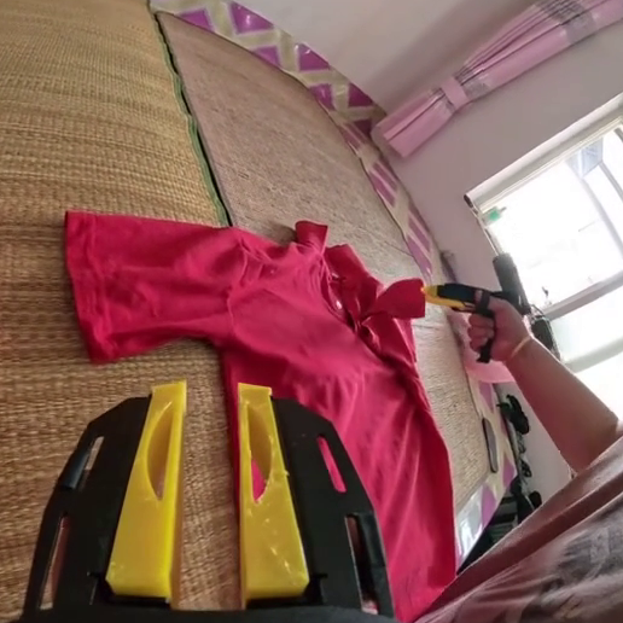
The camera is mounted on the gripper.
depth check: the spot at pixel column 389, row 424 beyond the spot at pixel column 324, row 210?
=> no
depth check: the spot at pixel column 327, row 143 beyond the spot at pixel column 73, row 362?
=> yes
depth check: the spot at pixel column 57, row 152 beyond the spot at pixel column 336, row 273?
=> no
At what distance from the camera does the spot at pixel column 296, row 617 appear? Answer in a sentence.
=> That's 4.2cm.
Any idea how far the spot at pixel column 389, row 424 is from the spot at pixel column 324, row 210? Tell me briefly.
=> Around 60.4cm, point to point.
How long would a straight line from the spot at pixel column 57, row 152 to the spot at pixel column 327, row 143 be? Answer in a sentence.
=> My estimate is 124.0cm.
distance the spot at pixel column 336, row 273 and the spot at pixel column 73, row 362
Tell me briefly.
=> Roughly 61.1cm.
